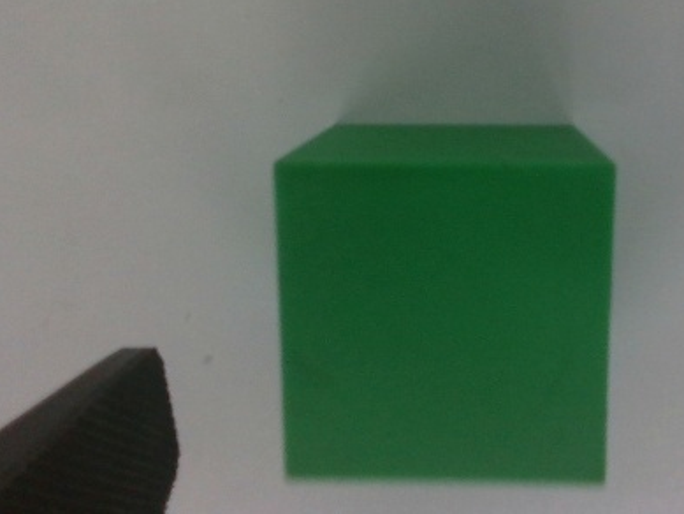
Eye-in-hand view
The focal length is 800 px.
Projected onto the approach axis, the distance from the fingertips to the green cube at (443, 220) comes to 7 mm.
